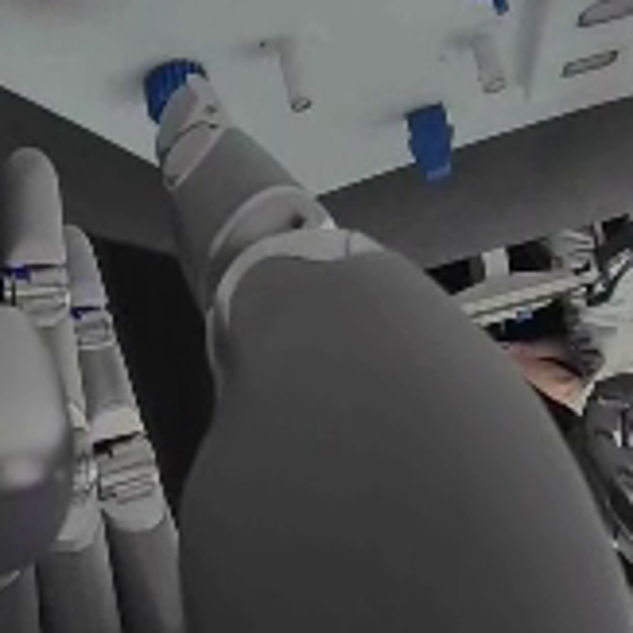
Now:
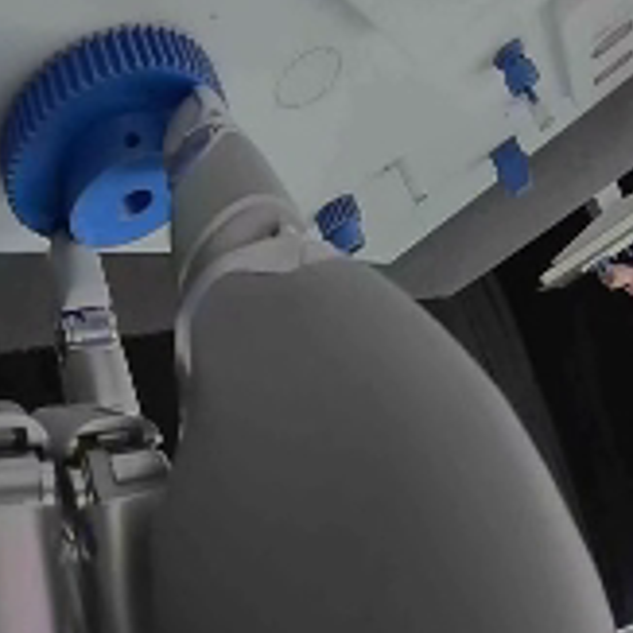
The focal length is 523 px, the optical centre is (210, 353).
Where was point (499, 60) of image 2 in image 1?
out of view
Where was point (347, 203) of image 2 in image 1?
[193, 72]
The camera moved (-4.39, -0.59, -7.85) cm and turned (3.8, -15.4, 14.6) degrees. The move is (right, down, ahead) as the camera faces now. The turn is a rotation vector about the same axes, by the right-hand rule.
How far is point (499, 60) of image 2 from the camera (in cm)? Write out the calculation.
In image 1: out of view, so can't triangulate
Depth ≈ 17.8 cm
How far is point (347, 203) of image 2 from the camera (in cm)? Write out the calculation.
In image 1: (193, 72)
Lens distortion: too large to triangulate
Depth ≈ 23.7 cm
